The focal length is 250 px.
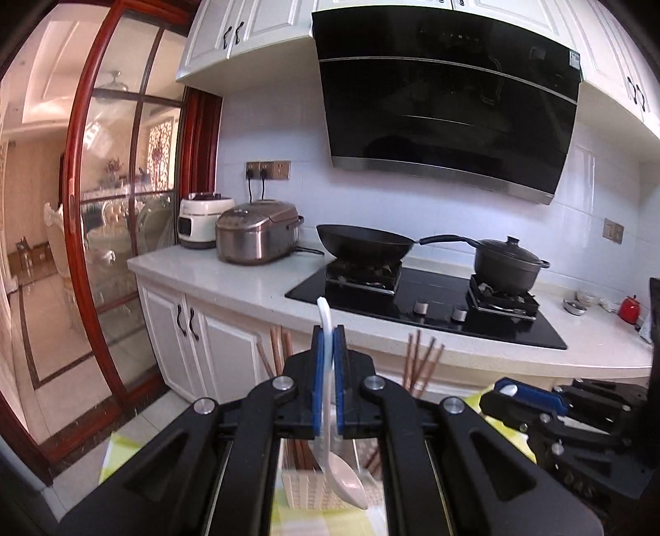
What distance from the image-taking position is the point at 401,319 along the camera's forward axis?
57.4 cm

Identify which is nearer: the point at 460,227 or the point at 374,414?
the point at 374,414

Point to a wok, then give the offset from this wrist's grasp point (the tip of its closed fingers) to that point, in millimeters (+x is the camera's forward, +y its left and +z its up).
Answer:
(363,243), offset (530, -91, 108)

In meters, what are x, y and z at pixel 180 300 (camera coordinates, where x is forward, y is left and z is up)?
(0.761, 0.507, -0.098)

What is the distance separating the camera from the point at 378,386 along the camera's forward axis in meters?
0.076

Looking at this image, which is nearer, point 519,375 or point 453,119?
point 519,375

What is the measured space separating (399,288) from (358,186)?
0.500 m

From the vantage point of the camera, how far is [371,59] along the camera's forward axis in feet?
1.930

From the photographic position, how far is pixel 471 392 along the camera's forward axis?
49.7 centimetres

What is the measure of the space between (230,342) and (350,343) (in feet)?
1.323

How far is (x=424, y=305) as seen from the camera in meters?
0.576

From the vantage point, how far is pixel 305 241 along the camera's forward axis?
3.860ft

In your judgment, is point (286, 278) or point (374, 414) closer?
point (374, 414)

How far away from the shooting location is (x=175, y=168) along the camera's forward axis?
3.737ft

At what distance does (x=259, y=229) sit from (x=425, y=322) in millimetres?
590

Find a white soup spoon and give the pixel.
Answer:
(345,480)

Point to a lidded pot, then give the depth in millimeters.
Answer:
[510,260], 562 millimeters

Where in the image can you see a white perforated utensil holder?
[301, 491]

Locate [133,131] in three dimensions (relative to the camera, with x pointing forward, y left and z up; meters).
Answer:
(0.799, 0.938, 0.672)

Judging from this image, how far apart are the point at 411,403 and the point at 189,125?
153.1cm

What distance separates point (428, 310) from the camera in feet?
2.041
